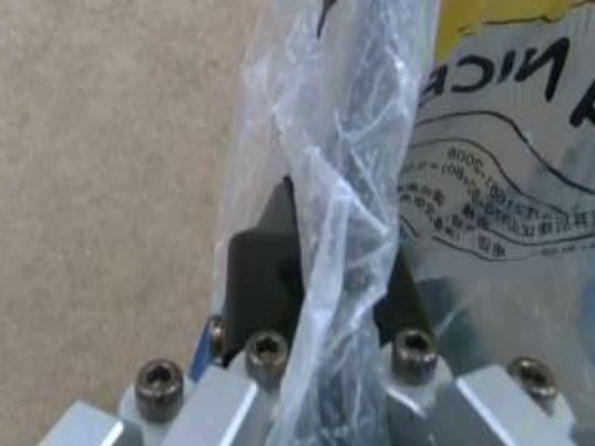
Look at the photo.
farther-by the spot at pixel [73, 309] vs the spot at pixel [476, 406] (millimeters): 321
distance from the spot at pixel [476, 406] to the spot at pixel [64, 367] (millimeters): 374
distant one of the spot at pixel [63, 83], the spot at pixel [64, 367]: spot at pixel [63, 83]
